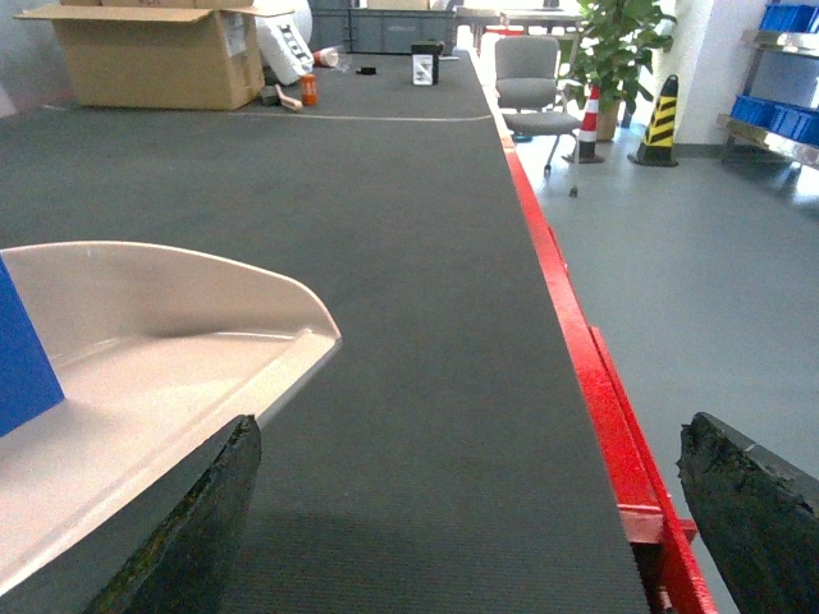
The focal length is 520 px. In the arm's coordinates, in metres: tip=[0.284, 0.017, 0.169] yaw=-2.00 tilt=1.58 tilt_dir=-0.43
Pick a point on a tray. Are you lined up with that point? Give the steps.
Tray: at (155, 333)
Where the gripper would land if it went straight down: below the image
Offset right in the image ≈ -0.168 m
Offset up in the image ≈ 0.182 m
Image right, in the arm's axes = (cos(yaw), sin(yaw)) = (cos(-2.00), sin(-2.00)) = (-0.416, -0.909)
Image up, in the arm's axes = (-sin(yaw), cos(yaw)) = (0.909, -0.416)
Move = offset right × image right + offset up × image up = -0.168 × (-0.416, -0.909) + 0.182 × (0.909, -0.416) = (0.235, 0.077) m
Target = tip + move = (0.284, 0.017) + (0.235, 0.077) = (0.519, 0.094) m
Length of the move = √(0.235² + 0.077²) = 0.247 m
Lined up (within 0.02 m)? 0.247 ≥ 0.02, so no
